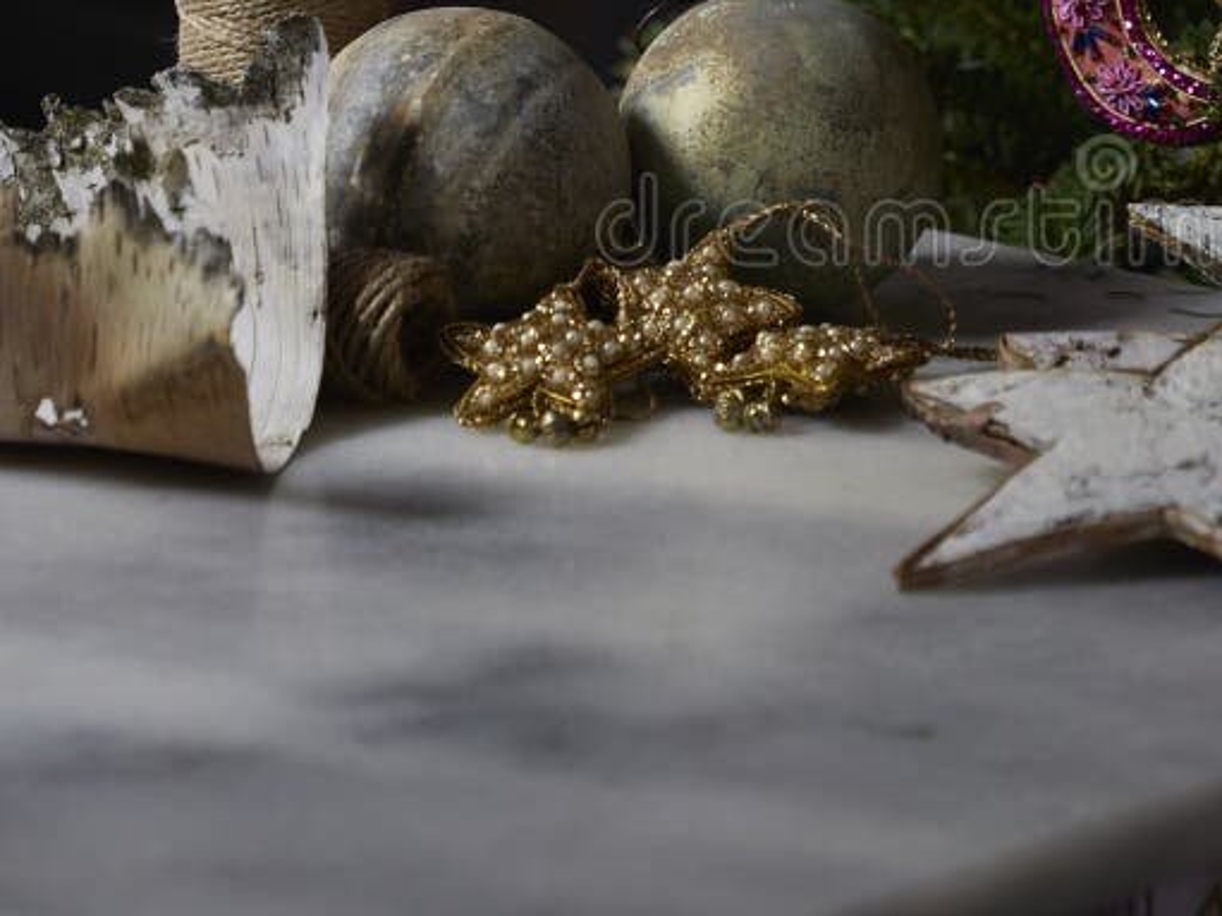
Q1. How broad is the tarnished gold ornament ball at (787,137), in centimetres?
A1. Somewhere near 9.8 centimetres.

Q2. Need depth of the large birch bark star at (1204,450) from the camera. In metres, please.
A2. It's about 0.816 metres away.

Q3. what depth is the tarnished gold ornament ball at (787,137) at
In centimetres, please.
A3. Somewhere near 99.2 centimetres.

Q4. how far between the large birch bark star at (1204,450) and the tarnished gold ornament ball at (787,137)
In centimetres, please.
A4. Around 22.3 centimetres, point to point.

